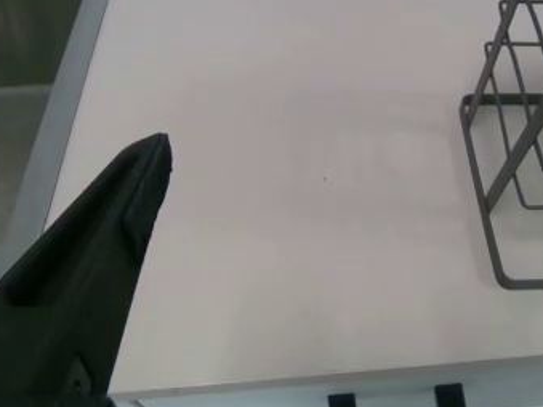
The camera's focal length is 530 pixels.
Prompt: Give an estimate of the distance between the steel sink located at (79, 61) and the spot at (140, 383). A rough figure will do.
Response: 27 centimeters.

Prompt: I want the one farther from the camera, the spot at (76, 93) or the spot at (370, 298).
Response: The spot at (76, 93).

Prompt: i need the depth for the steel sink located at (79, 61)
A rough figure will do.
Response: 44 centimeters.

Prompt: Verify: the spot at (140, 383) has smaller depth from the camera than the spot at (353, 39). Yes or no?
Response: Yes.

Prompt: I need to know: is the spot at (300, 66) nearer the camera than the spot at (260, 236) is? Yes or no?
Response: No.

